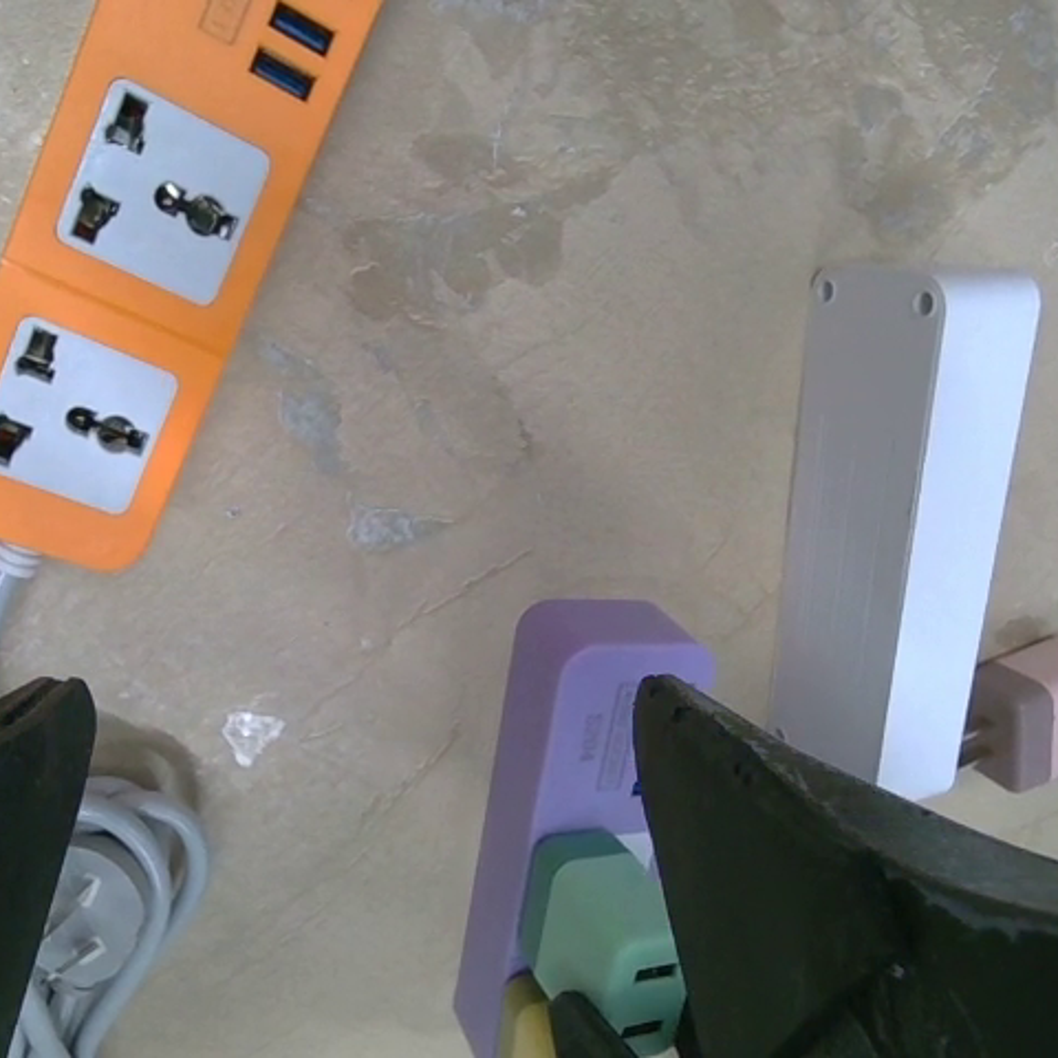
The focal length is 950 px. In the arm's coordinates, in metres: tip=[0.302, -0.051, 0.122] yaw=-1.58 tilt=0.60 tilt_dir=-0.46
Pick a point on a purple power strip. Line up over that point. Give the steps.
Purple power strip: pixel (591, 644)
Spot straight below the gripper: (256, 513)
Offset right in the picture ≈ 0.084 m
Offset up in the picture ≈ -0.034 m
Picture right, in the arm's axes = (cos(yaw), sin(yaw)) = (cos(-1.58), sin(-1.58)) = (-0.009, -1.000)
Picture up, in the arm's axes = (-sin(yaw), cos(yaw)) = (1.000, -0.009)
Move = offset right · picture right + offset up · picture up = 0.084 · (-0.009, -1.000) + (-0.034) · (1.000, -0.009) = (-0.035, -0.084) m
New position = tip + move = (0.302, -0.051) + (-0.035, -0.084) = (0.267, -0.135) m
Length of the move = √((-0.035)² + (-0.084)²) = 0.091 m
Lined up before the move (within 0.02 m)? 0.091 ≥ 0.02, so no
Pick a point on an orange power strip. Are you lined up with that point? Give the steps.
Orange power strip: pixel (203, 93)
Spot straight below the gripper: (256, 513)
Offset right in the picture ≈ -0.012 m
Offset up in the picture ≈ 0.096 m
Picture right, in the arm's axes = (cos(yaw), sin(yaw)) = (cos(-1.58), sin(-1.58)) = (-0.009, -1.000)
Picture up, in the arm's axes = (-sin(yaw), cos(yaw)) = (1.000, -0.009)
Move = offset right · picture right + offset up · picture up = -0.012 · (-0.009, -1.000) + 0.096 · (1.000, -0.009) = (0.096, 0.011) m
New position = tip + move = (0.302, -0.051) + (0.096, 0.011) = (0.398, -0.040) m
Length of the move = √(0.096² + 0.011²) = 0.097 m
Lined up (within 0.02 m)? 0.097 ≥ 0.02, so no
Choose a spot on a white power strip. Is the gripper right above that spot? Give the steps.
White power strip: pixel (922, 336)
Spot straight below the gripper: (256, 513)
Offset right in the picture ≈ 0.161 m
Offset up in the picture ≈ 0.047 m
Picture right, in the arm's axes = (cos(yaw), sin(yaw)) = (cos(-1.58), sin(-1.58)) = (-0.009, -1.000)
Picture up, in the arm's axes = (-sin(yaw), cos(yaw)) = (1.000, -0.009)
Move = offset right · picture right + offset up · picture up = 0.161 · (-0.009, -1.000) + 0.047 · (1.000, -0.009) = (0.046, -0.161) m
New position = tip + move = (0.302, -0.051) + (0.046, -0.161) = (0.348, -0.212) m
Length of the move = √(0.046² + (-0.161)²) = 0.167 m
Lined up (within 0.02 m)? 0.167 ≥ 0.02, so no
